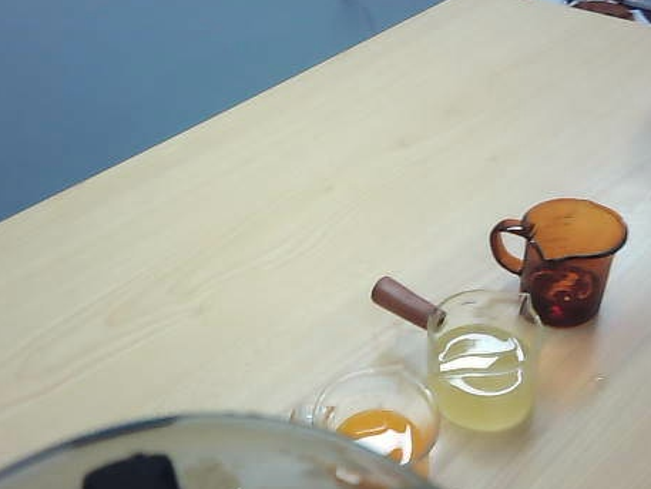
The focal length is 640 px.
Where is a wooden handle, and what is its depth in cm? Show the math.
Pixel: (405, 301)
Edges: (373, 285), (441, 323)
Size in pixels = √((441 − 373)² + (323 − 285)²) = 78 px
True size ≈ 4.7 cm
Depth = focal length × true size / size in pixels = 640 × 4.7 / 78 = 38.6 cm
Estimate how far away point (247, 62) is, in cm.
194.4
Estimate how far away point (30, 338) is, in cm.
45.9
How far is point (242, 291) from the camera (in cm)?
47.0
